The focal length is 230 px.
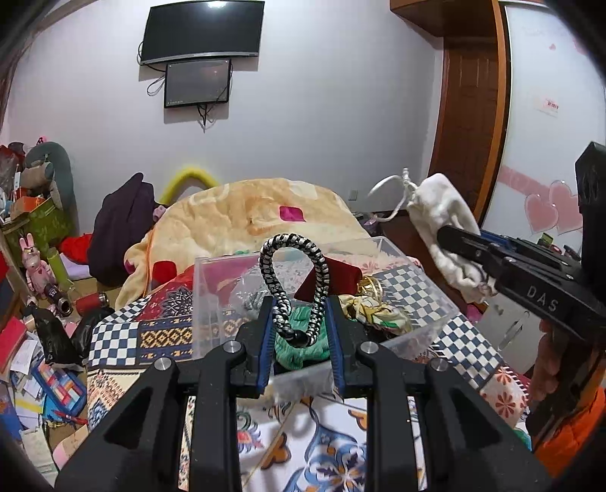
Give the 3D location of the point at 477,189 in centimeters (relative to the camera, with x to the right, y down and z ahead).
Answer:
(147.9, -47.1, 152.9)

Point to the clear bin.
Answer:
(412,333)

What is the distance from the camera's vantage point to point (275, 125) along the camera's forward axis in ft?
4.580

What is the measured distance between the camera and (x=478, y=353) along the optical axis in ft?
0.745

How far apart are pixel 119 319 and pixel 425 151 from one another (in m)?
2.546

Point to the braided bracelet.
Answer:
[293,280]

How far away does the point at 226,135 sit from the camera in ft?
4.288

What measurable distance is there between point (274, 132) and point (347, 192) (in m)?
0.811

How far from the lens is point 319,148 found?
5.260 feet

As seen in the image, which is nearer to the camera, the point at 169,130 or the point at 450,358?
the point at 450,358

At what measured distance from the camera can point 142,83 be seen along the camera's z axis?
0.890 meters

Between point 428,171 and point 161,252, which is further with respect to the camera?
point 428,171

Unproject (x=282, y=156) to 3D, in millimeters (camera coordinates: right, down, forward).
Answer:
(-145, -607, 1532)

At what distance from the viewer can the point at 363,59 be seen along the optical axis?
1318mm

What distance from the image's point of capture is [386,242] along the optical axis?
0.315m

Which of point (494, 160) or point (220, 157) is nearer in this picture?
point (494, 160)

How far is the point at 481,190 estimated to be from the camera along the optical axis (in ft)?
3.364

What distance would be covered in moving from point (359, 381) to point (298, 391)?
0.452 ft
